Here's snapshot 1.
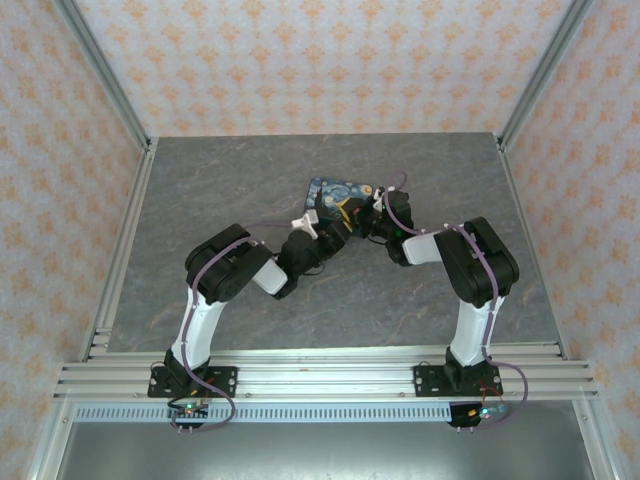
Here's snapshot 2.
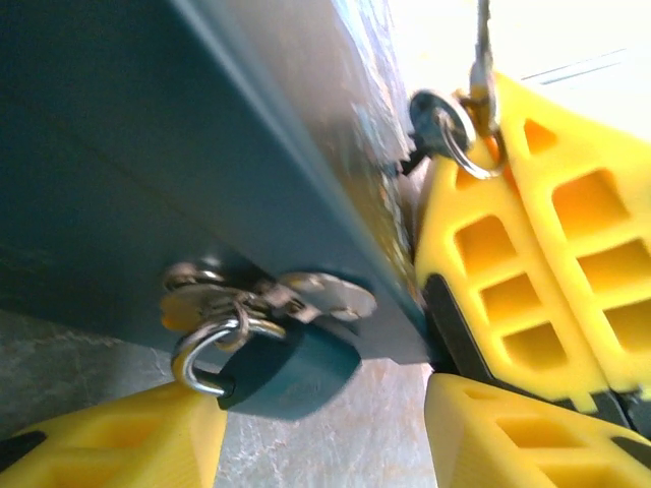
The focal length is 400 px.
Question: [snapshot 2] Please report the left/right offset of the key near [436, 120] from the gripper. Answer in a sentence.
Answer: The arm's lateral step to align the jaws with the key near [436, 120] is 2.0 cm right.

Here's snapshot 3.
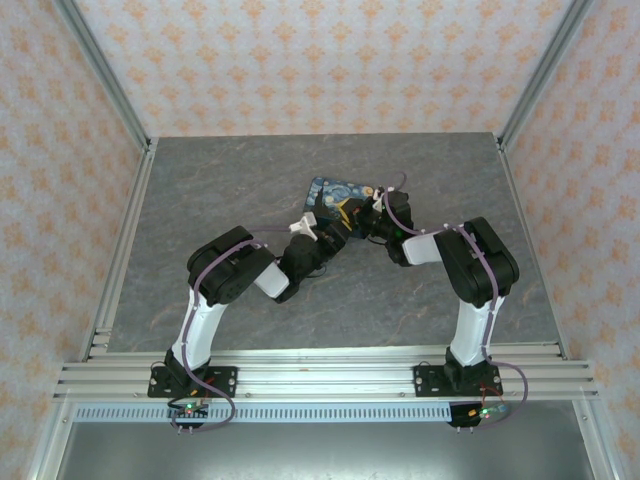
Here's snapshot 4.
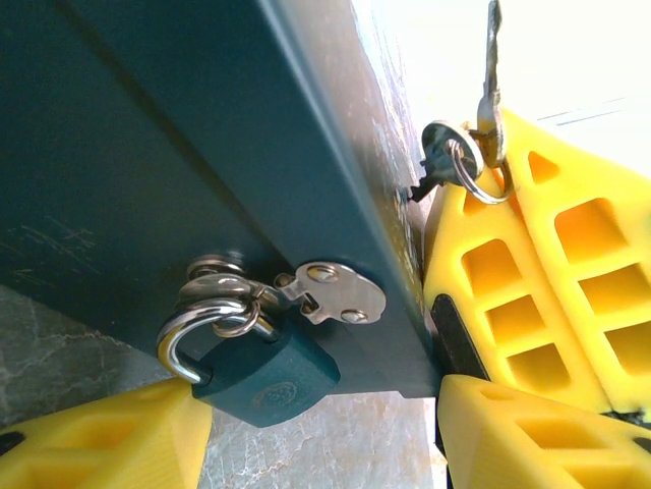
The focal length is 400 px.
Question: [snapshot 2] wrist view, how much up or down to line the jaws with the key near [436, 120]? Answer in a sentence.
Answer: The up/down offset of the key near [436, 120] from the tool axis, in the end effector's frame, is 6.1 cm up.

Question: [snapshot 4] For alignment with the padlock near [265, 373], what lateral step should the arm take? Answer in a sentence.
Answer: The lateral offset of the padlock near [265, 373] from the gripper fingertips is 1.2 cm left.

